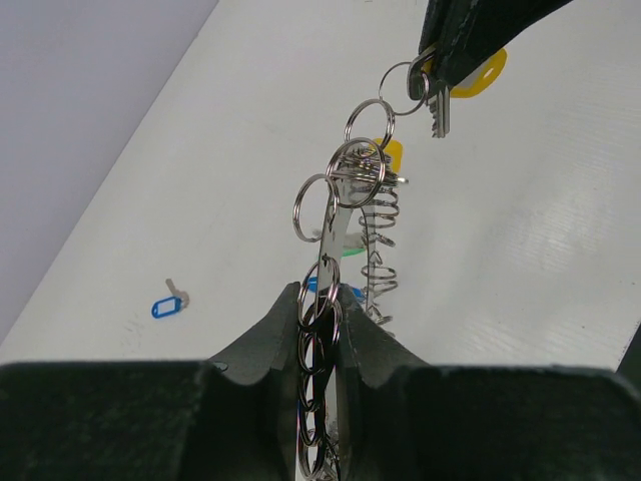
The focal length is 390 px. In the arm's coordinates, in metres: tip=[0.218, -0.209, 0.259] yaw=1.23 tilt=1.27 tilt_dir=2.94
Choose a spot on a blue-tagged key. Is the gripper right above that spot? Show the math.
Blue-tagged key: pixel (167, 306)
Spot straight below the gripper: (431, 350)
Gap right in the image ≈ -0.319 m
Gap up in the image ≈ 0.066 m
Image right, in the arm's axes = (cos(yaw), sin(yaw)) = (cos(1.23), sin(1.23)) = (0.334, 0.942)
Image up, in the arm's axes = (-sin(yaw), cos(yaw)) = (-0.942, 0.334)
Move = gap right × image right + gap up × image up = -0.319 × (0.334, 0.942) + 0.066 × (-0.942, 0.334) = (-0.169, -0.278) m
New position = tip + move = (0.218, -0.209) + (-0.169, -0.278) = (0.049, -0.487) m
Length of the move = √((-0.169)² + (-0.278)²) = 0.325 m
Lined up (within 0.02 m)? 0.325 ≥ 0.02, so no
